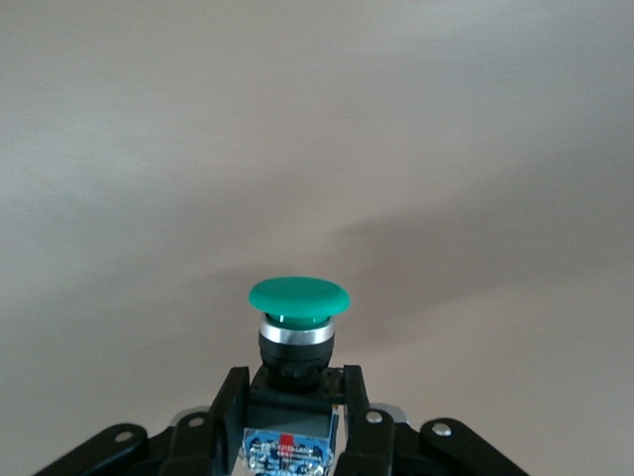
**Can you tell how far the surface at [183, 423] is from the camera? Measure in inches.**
4.5 in

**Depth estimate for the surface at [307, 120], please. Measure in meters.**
0.191 m

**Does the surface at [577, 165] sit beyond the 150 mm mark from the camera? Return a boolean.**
true

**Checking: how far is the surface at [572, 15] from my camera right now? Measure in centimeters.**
18.0 cm

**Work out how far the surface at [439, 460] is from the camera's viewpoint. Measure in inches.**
3.9 in

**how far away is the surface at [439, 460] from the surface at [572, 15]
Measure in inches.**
8.0 in

